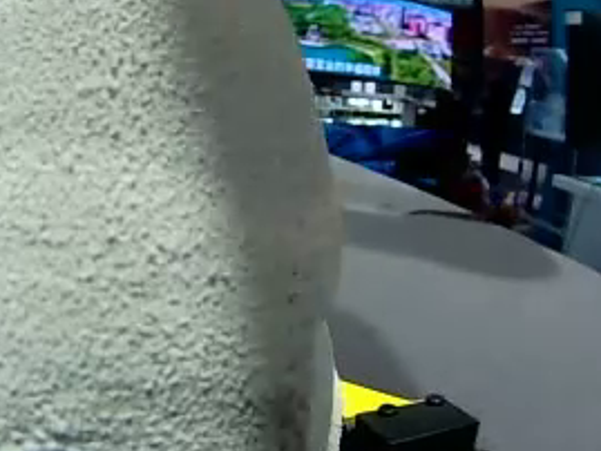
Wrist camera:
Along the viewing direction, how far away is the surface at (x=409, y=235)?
39.6 centimeters

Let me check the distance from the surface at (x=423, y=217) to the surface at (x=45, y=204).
43.5 centimeters

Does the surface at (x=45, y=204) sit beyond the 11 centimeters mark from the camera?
no

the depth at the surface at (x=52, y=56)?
4.6 centimeters

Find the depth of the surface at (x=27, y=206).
4.5 centimeters

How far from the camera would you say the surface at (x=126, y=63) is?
4.8 centimeters

